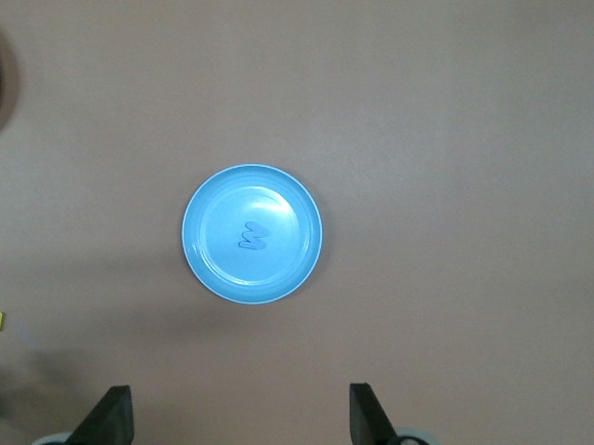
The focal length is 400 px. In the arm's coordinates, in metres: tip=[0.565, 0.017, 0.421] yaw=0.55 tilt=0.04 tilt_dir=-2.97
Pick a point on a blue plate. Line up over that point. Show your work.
Blue plate: at (207, 261)
Going straight down, the gripper lands at: (269, 260)
Offset right in the image: about -0.089 m
Offset up in the image: about -0.001 m
Image right, in the arm's axes = (cos(yaw), sin(yaw)) = (cos(0.55), sin(0.55)) = (0.853, 0.523)
Image up, in the arm's axes = (-sin(yaw), cos(yaw)) = (-0.523, 0.853)
Move = offset right * image right + offset up * image up = -0.089 * (0.853, 0.523) + (-0.001) * (-0.523, 0.853) = (-0.075, -0.047) m
Target = tip + move = (0.565, 0.017) + (-0.075, -0.047) = (0.490, -0.030) m
Distance to move = sqrt((-0.075)^2 + (-0.047)^2) = 0.089 m
Lined up to begin with (within 0.02 m)? 0.089 >= 0.02, so no
